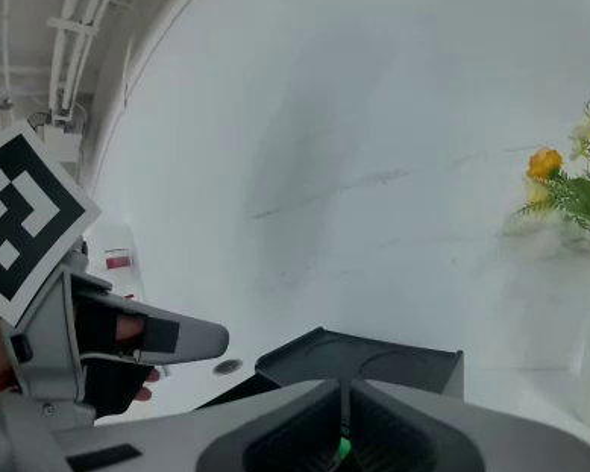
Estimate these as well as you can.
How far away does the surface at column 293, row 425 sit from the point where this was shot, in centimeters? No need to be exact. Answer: 6
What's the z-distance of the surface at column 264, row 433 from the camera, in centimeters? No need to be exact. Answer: 6
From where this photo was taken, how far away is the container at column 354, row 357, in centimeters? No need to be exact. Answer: 27
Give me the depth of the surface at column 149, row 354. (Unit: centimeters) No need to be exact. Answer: 11
